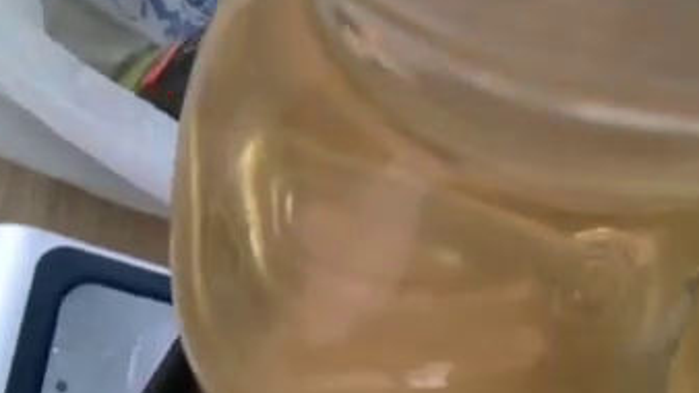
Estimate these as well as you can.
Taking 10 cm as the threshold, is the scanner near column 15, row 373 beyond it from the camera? Yes.
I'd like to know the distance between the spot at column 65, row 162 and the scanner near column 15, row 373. My estimate is 9.4 cm.
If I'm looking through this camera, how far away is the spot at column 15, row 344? Its depth is about 22.4 cm.
